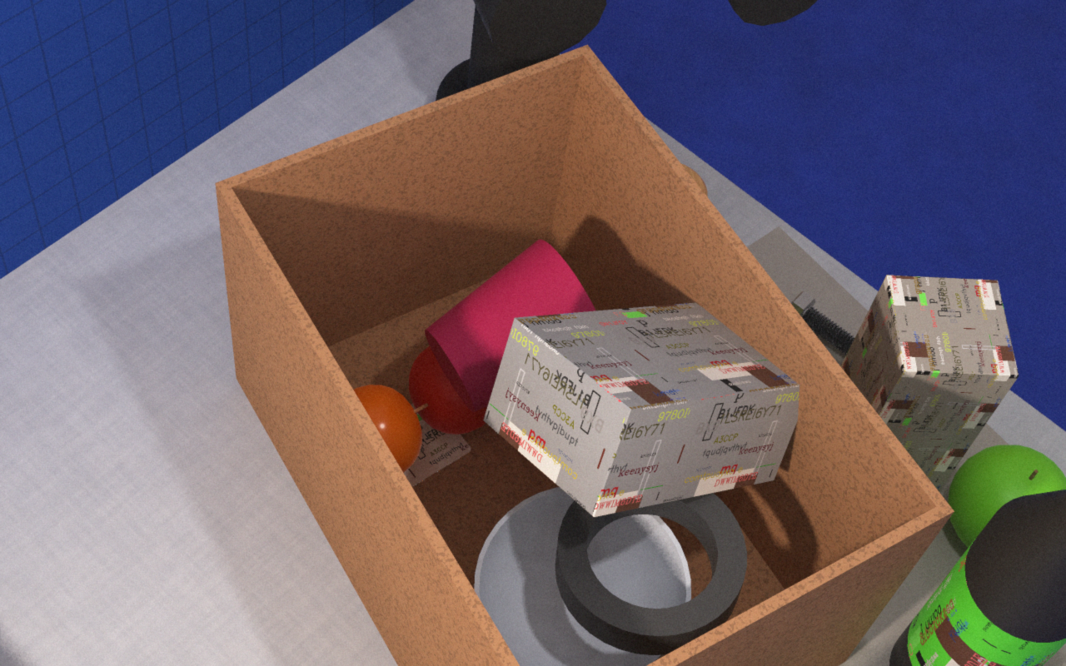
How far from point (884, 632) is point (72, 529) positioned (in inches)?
21.39

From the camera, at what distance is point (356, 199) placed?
0.991 meters

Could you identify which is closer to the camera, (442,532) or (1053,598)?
(1053,598)

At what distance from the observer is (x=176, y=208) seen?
117.3 cm

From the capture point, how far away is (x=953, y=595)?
91.8cm

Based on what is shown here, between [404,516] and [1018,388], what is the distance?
1.368m

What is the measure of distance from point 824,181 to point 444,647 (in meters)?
1.432

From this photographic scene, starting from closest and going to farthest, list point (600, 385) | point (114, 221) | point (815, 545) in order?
point (600, 385)
point (815, 545)
point (114, 221)

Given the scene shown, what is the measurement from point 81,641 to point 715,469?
415 mm

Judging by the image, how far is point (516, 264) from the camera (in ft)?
3.282

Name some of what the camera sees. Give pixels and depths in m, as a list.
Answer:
- box [933,365]: 0.930 m

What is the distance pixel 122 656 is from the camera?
97.9 centimetres

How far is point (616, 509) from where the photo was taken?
2.844ft

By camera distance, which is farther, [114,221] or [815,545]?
[114,221]

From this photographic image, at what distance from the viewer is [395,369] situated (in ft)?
3.646

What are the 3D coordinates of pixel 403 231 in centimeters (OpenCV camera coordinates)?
(-8.7, -6.9, 105.0)

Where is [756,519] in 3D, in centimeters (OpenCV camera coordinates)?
(15.0, 12.5, 104.3)

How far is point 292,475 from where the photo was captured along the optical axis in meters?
1.054
